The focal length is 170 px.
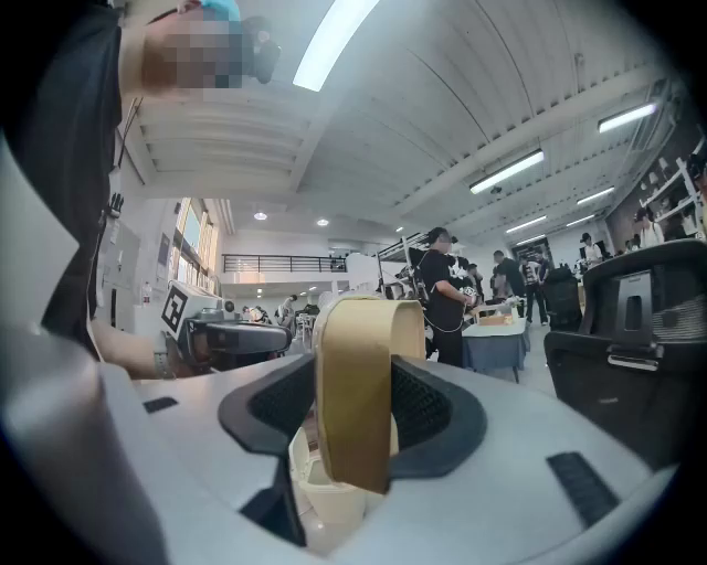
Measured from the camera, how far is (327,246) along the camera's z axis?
8120 mm

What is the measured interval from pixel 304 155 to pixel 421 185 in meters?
1.894

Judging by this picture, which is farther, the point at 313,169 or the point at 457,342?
the point at 313,169

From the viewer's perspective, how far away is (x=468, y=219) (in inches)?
138.07

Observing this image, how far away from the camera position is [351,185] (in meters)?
2.348

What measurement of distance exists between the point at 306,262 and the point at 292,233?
1.509 m

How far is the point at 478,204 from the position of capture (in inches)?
117.85

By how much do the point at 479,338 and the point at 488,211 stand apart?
10.601 feet

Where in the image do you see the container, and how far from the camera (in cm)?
(354, 387), 8.5 cm

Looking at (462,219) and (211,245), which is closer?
(462,219)

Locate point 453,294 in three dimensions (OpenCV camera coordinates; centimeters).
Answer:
(80.6, 15.6, 121.7)

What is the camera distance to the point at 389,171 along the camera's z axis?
2107 mm

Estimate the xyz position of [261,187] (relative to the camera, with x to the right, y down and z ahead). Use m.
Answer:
(-1.145, -1.097, 1.795)

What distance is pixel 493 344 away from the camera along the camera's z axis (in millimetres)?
1329

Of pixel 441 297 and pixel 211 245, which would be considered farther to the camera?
pixel 211 245

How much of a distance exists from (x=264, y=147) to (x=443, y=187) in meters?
2.468

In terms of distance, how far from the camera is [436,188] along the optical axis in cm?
227.3

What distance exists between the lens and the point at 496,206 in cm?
290.8
